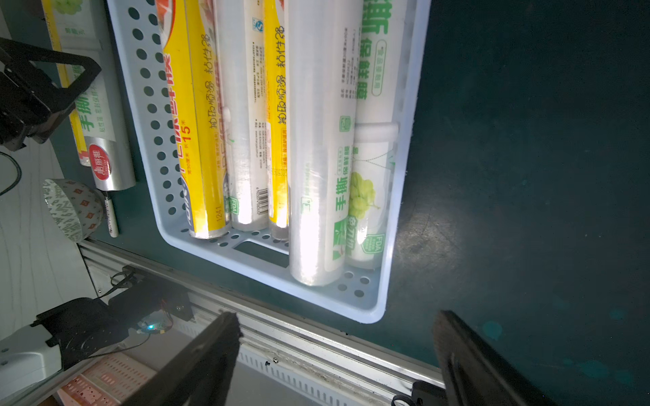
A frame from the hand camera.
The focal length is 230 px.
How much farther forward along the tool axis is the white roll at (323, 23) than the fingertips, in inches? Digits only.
3.6

